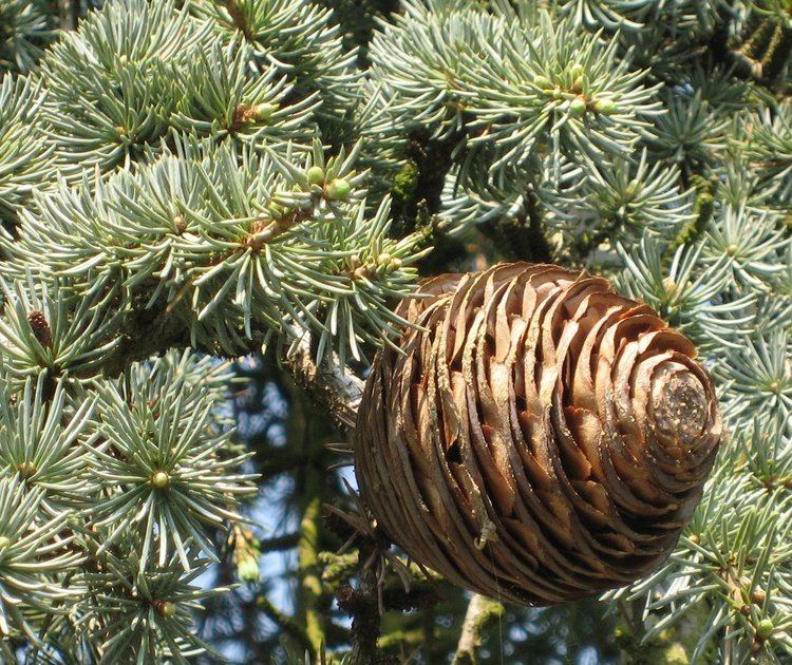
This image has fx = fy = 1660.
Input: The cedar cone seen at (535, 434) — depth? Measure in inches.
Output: Its depth is about 11.3 in.
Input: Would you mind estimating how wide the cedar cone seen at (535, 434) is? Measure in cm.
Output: Close to 6.0 cm.
